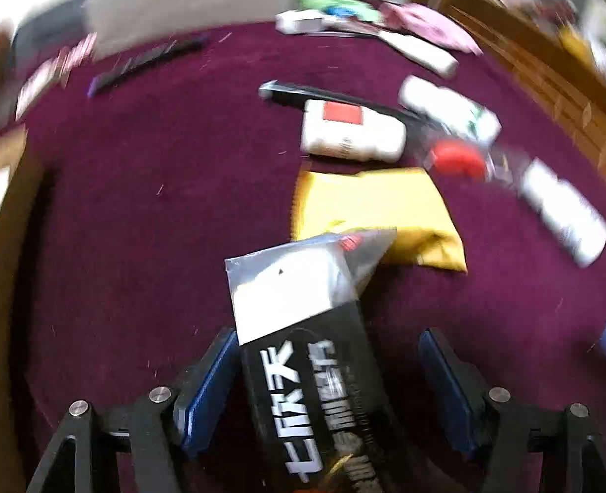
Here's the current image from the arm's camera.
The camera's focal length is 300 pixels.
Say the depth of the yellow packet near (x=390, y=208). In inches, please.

5.2 in

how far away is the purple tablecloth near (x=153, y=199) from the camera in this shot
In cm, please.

16.4 cm

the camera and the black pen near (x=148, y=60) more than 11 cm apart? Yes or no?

Yes

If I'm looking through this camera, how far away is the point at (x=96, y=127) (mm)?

204 mm

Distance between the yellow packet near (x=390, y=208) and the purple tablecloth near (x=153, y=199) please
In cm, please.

13.3 cm

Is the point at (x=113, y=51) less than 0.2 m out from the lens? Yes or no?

No

